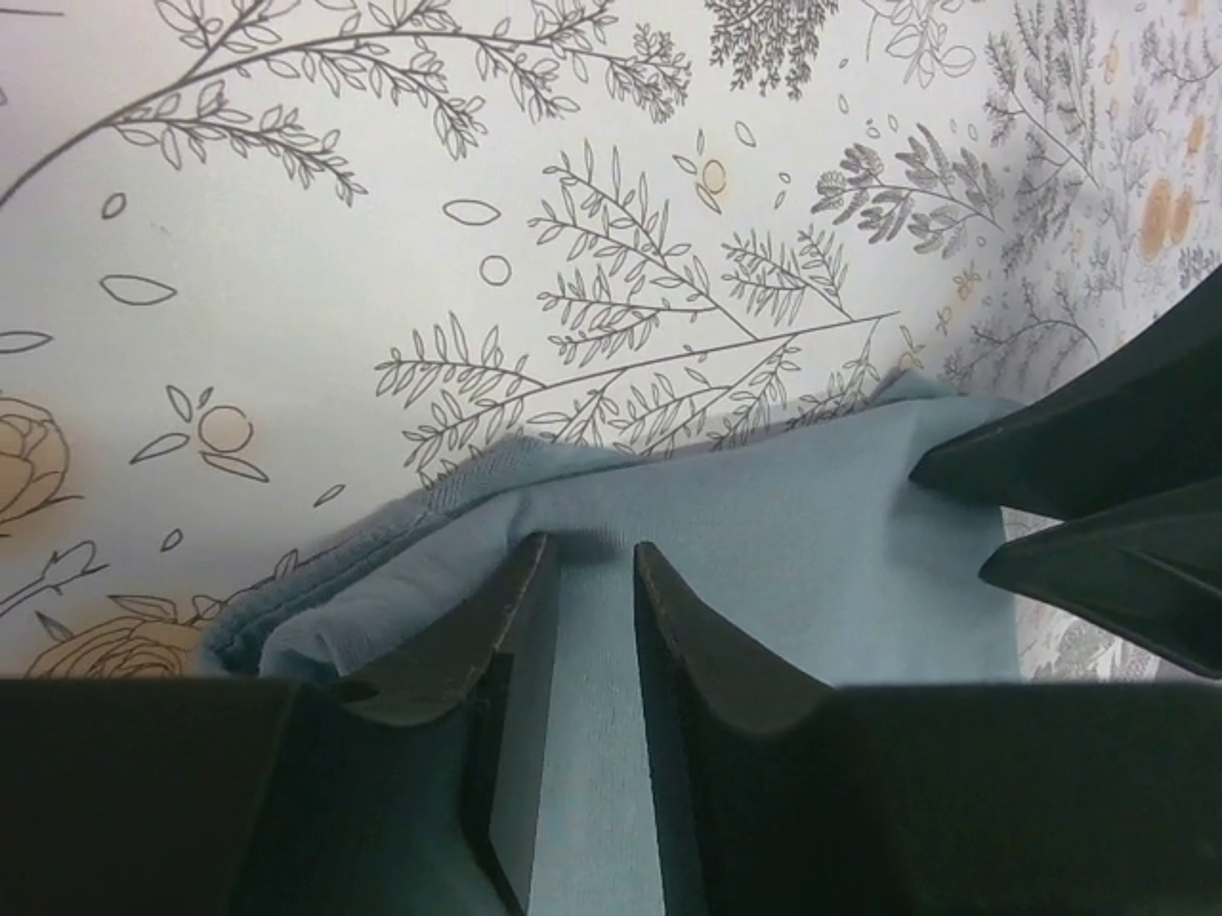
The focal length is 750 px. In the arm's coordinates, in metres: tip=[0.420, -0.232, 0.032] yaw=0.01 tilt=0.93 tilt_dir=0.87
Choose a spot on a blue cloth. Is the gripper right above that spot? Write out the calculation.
Blue cloth: at (804, 533)
Going straight down, the gripper lands at: (543, 536)
Offset right in the image ≈ 0.075 m
Offset up in the image ≈ -0.011 m
Image right, in the arm's axes = (cos(yaw), sin(yaw)) = (cos(0.01), sin(0.01)) = (1.000, 0.010)
Image up, in the arm's axes = (-sin(yaw), cos(yaw)) = (-0.010, 1.000)
Move = offset right × image right + offset up × image up = 0.075 × (1.000, 0.010) + (-0.011) × (-0.010, 1.000) = (0.075, -0.010) m
New position = tip + move = (0.420, -0.232) + (0.075, -0.010) = (0.495, -0.242) m
Length of the move = √(0.075² + (-0.010)²) = 0.076 m
Lined up (within 0.02 m)? 0.076 ≥ 0.02, so no
